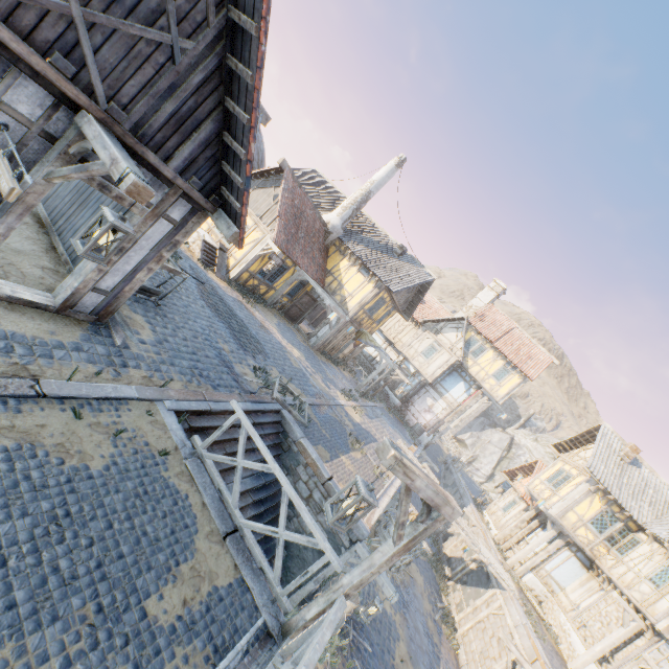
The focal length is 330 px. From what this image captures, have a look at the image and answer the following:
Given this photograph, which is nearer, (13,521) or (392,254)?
(13,521)

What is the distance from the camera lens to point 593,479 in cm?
1812

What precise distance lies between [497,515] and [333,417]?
19.8m

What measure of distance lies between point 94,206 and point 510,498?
30.9 m

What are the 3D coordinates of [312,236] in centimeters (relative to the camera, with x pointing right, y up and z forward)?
(-131, 570, 1950)

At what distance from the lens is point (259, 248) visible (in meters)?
15.8

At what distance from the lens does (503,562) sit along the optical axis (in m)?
19.0

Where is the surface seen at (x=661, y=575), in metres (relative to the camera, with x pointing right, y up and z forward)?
(14.51, -10.70, 14.86)

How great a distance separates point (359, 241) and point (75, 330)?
18.2m

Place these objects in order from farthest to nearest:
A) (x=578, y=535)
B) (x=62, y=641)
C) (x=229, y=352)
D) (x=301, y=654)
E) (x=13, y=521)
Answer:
(x=578, y=535)
(x=229, y=352)
(x=301, y=654)
(x=13, y=521)
(x=62, y=641)

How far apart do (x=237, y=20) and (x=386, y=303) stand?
19.5 metres

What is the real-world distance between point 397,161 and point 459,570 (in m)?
24.7

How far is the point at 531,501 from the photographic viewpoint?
70.7 ft

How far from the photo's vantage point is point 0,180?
3.33 m

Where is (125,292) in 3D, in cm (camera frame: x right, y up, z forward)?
(-384, 78, 616)

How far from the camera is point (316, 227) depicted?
19.8 metres

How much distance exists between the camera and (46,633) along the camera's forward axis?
2809mm

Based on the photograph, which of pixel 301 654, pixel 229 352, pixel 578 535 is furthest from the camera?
pixel 578 535

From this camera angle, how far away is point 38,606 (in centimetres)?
289

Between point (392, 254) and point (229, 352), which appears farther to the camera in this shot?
point (392, 254)

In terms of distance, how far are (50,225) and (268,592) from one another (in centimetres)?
824

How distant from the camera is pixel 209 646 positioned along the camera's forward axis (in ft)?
12.3

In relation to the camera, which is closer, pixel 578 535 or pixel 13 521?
pixel 13 521
